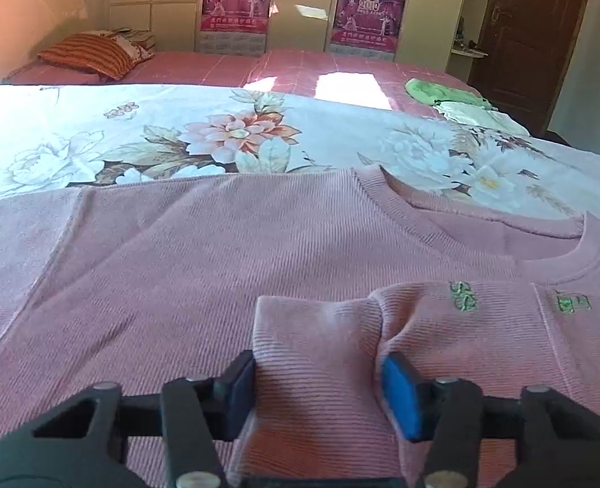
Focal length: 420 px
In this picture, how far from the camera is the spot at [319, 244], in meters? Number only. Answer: 0.221
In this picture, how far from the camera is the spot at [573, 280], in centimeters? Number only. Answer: 22.1
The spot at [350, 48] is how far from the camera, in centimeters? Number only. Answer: 225.4
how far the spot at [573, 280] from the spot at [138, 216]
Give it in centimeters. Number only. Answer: 26.5
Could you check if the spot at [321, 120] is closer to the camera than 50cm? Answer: yes
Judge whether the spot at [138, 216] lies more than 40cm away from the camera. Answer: no
